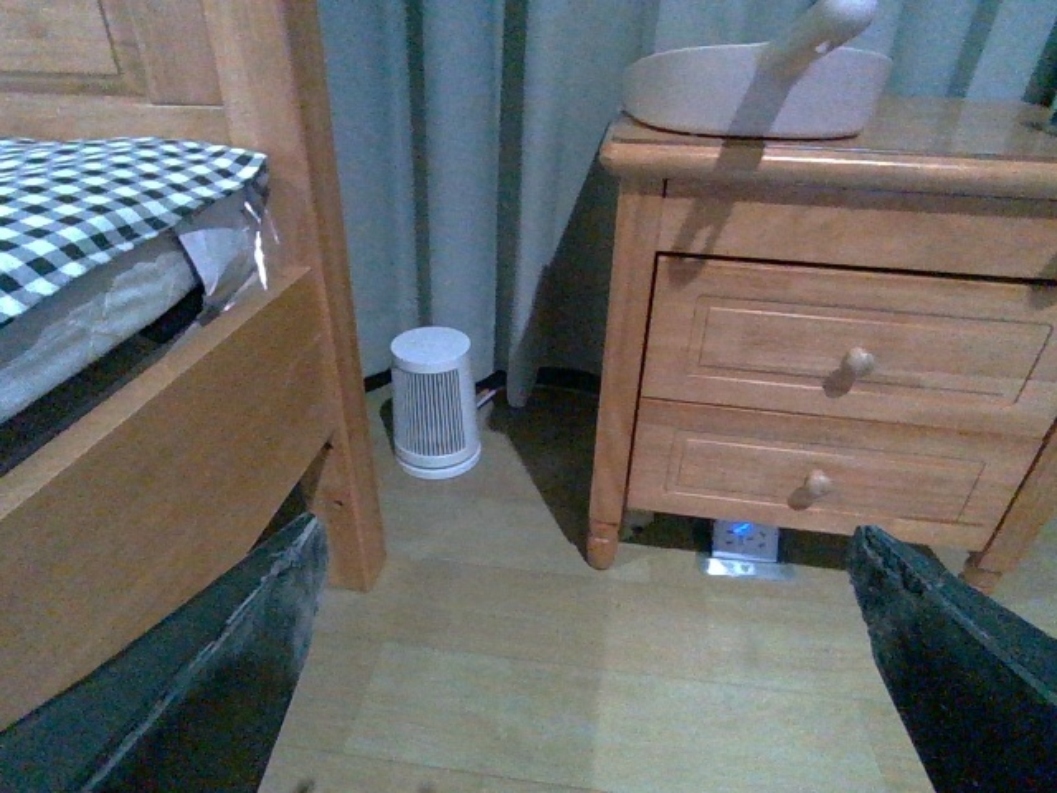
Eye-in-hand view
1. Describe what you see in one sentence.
Between my two dark gripper fingers is a bedroom floor, with a wooden bed on the left, a small slatted cylindrical appliance by the curtain, and a wooden nightstand with drawers on the right.
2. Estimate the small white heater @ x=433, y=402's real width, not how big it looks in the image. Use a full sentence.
To grasp the small white heater @ x=433, y=402, the gripper must open about 4.6 inches.
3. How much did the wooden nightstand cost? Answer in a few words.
Can't tell from the photo.
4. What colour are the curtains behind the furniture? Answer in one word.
Blue
